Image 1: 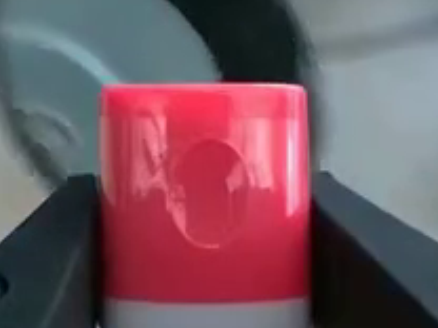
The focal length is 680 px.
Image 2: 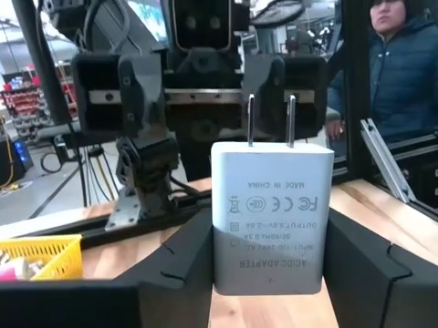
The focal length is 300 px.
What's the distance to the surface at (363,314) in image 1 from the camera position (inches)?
3.2 inches
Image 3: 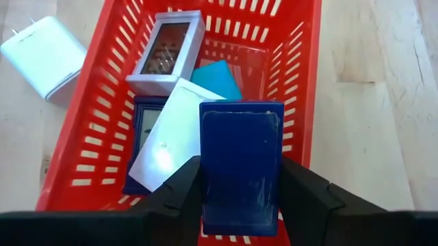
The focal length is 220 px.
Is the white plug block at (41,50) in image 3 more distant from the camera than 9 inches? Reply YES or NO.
NO
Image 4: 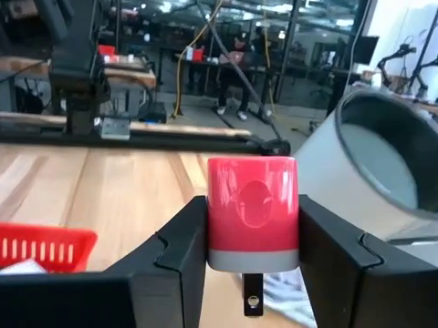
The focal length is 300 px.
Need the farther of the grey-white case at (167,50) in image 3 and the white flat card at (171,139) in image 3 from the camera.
The grey-white case
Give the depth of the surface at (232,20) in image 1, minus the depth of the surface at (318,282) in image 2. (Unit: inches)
5.3 inches
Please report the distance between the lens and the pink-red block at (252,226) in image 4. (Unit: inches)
3.3 inches
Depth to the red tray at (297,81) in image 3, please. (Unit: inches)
4.9 inches
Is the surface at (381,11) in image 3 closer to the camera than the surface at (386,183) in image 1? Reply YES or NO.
YES
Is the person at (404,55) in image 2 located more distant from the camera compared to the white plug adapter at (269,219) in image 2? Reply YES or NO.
YES
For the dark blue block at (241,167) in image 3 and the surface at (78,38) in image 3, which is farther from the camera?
The surface at (78,38) in image 3
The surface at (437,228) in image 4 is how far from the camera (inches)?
89.8 inches
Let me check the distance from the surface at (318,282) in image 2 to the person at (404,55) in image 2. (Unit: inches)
49.1 inches
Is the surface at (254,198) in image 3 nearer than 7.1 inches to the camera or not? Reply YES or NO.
YES
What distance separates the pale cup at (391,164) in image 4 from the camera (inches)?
9.9 inches
